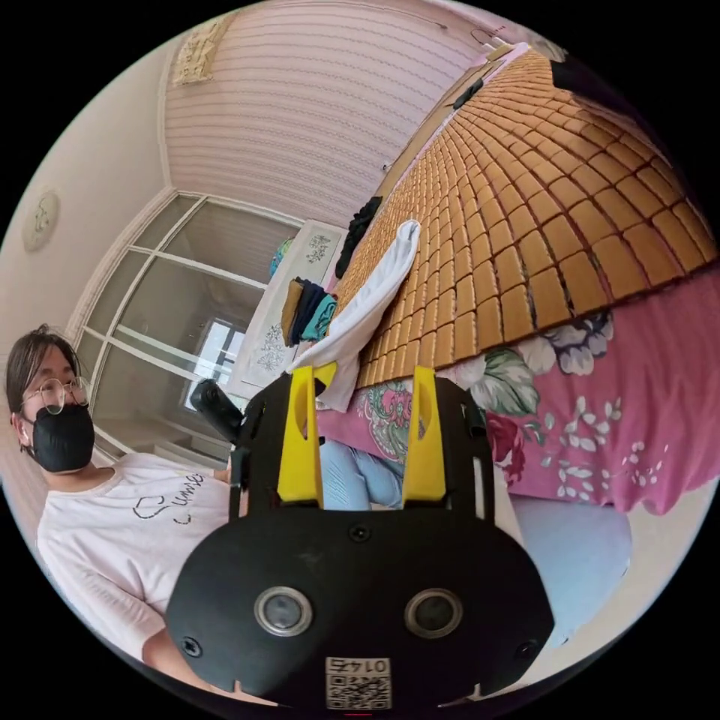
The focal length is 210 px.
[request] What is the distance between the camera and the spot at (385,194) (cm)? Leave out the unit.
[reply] 87.7
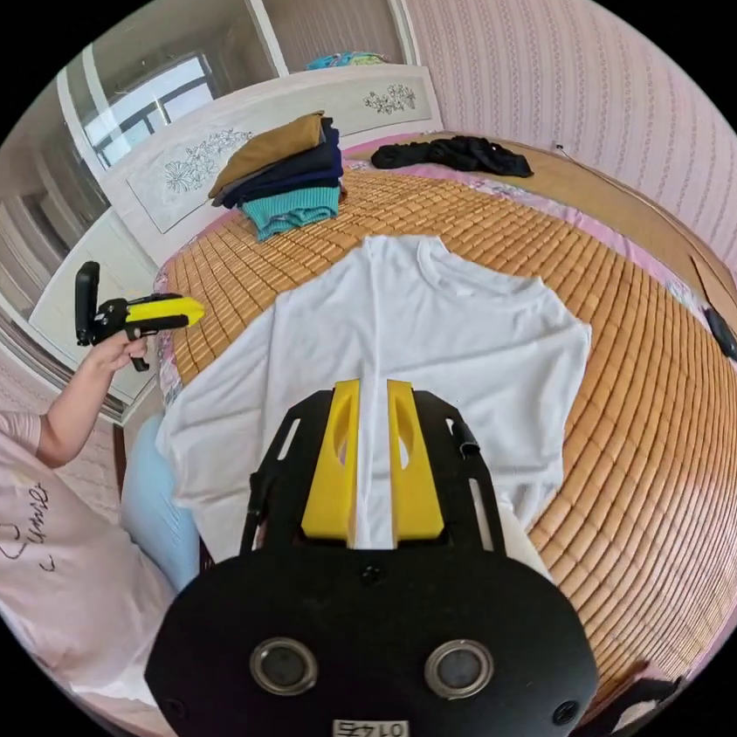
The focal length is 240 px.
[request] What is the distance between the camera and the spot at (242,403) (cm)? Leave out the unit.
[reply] 28.6
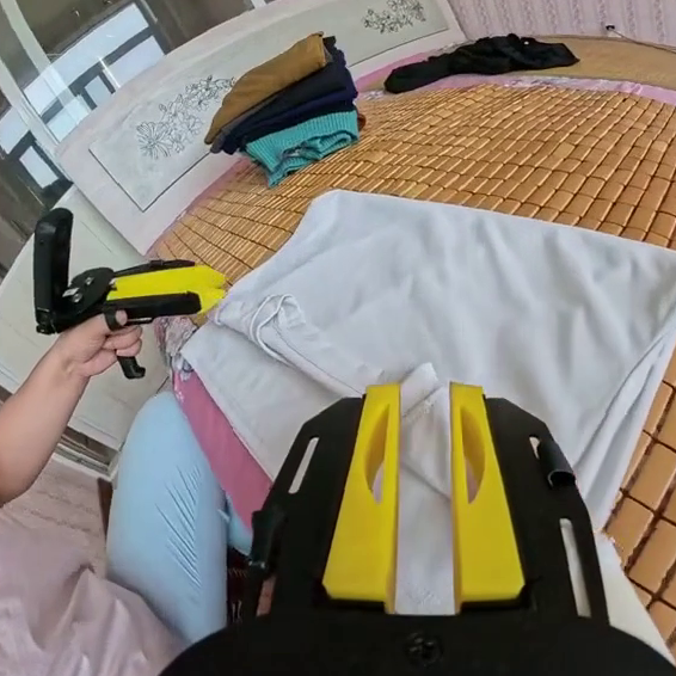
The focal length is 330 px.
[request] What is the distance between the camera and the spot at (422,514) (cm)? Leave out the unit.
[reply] 16.8
